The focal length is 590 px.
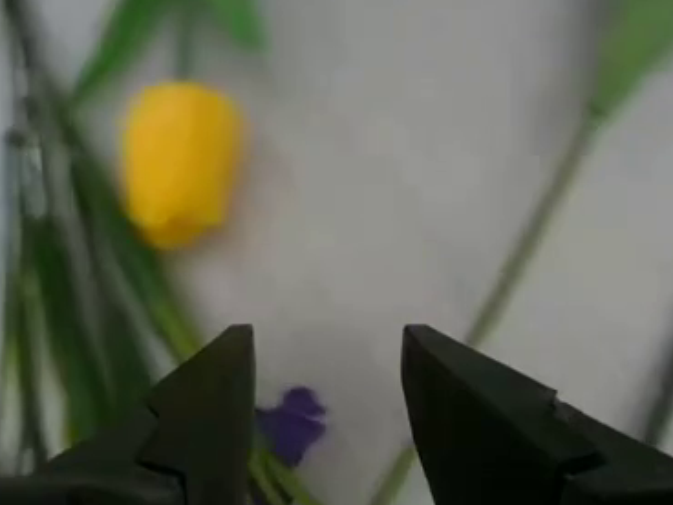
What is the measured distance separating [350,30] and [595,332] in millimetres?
120

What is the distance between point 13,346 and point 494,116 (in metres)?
0.161

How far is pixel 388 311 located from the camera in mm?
178

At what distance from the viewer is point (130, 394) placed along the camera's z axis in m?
0.160

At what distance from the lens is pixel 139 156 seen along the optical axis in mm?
156

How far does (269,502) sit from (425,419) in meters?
0.073

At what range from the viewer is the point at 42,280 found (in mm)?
165

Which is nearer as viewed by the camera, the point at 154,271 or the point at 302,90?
the point at 154,271

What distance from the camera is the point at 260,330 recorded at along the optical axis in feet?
0.573

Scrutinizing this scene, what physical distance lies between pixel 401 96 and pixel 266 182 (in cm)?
5.1

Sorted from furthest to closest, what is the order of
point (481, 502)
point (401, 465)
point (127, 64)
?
point (127, 64) → point (401, 465) → point (481, 502)

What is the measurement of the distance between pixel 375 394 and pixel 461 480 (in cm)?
8.8

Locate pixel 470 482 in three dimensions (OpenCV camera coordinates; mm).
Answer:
(18, 31, 82)

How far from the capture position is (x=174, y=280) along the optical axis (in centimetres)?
17.6

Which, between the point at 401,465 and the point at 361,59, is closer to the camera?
the point at 401,465

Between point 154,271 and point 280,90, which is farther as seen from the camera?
point 280,90

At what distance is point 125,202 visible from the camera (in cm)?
17.4

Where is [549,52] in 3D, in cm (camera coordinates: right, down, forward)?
(6.8, -6.4, 19.7)

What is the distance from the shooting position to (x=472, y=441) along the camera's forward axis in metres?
0.081

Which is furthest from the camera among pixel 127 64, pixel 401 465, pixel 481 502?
pixel 127 64

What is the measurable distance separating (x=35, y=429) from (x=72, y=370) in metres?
0.019

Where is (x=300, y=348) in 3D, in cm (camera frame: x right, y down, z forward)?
(-1.1, 2.8, 17.4)

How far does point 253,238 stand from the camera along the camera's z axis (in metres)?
0.180
